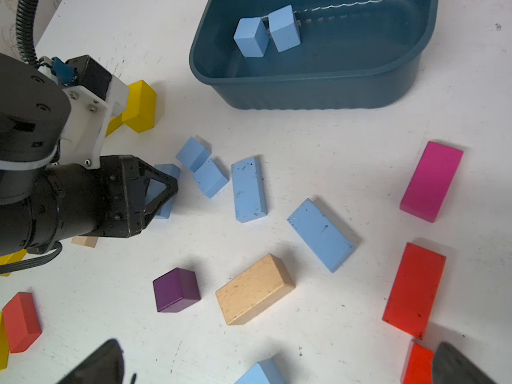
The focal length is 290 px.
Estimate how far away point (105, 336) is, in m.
0.314
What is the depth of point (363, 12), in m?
0.344
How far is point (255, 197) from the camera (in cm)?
29.4
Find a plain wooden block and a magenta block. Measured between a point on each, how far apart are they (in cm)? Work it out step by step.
Plain wooden block: at (264, 283), depth ≈ 24.6 cm
Magenta block: at (441, 158), depth ≈ 24.8 cm
Gap across the image ≈ 17.8 cm
Depth gap = 24.8 - 24.6 = 0.2 cm
Distance = √(gap across the image² + depth gap²) = √(17.8² + 0.2²) = 17.8 cm
